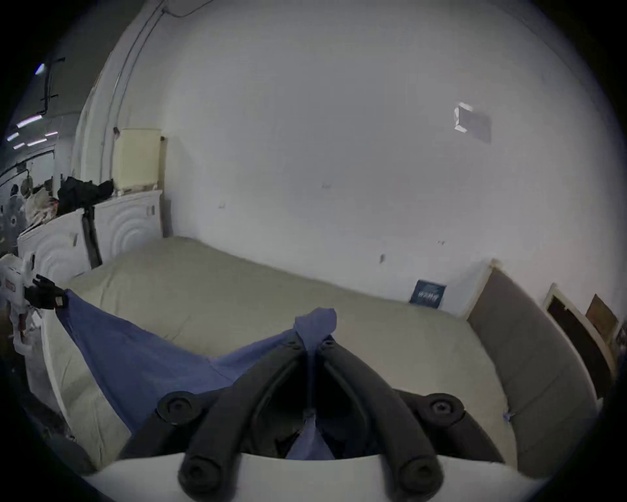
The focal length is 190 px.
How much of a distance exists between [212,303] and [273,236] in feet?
1.607

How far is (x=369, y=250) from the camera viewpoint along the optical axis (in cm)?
87.8

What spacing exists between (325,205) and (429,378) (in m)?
0.831

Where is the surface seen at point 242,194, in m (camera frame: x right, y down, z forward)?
(-0.401, -0.319, 0.973)

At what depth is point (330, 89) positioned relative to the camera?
26.19 inches

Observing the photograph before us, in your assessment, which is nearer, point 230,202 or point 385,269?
point 385,269

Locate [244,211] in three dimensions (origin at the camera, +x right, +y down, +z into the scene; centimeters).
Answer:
(-39.5, -22.8, 100.2)

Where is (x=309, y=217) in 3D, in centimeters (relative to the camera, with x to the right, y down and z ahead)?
(-2.0, -16.7, 91.1)

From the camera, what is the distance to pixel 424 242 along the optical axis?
79.1cm

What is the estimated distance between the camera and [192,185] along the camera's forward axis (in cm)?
106.7

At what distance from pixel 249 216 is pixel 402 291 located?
3.076 feet

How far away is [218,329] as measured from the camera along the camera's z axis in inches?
20.71

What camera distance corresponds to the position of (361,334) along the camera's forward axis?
621 millimetres

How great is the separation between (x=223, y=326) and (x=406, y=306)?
815 millimetres

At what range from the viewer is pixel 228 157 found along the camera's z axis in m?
0.926

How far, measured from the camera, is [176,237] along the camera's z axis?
113.6 cm

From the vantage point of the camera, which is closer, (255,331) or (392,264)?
(255,331)

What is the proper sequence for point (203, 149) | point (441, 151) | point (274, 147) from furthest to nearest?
point (203, 149)
point (274, 147)
point (441, 151)

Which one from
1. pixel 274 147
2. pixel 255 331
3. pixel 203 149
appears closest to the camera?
pixel 255 331

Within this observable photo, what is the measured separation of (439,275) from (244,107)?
4.590ft

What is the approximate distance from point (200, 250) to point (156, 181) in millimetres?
769

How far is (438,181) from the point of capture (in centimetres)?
68.4

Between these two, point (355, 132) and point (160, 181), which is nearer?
point (355, 132)
